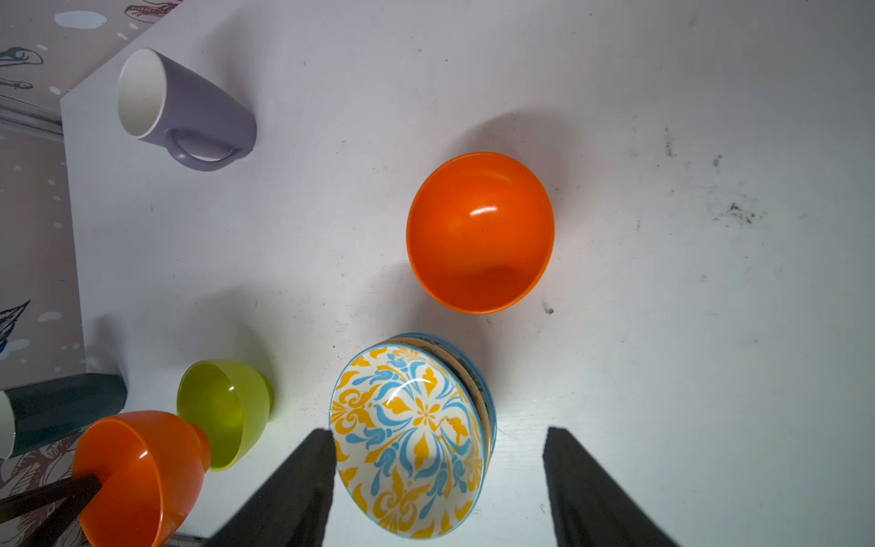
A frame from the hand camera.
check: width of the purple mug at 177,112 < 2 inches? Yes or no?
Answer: no
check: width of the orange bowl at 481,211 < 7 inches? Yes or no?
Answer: yes
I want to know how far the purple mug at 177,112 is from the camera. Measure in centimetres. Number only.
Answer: 29
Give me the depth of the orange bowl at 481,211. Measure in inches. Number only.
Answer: 11
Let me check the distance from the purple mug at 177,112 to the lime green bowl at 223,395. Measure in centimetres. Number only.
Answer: 29
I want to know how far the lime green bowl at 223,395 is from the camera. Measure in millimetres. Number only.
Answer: 373
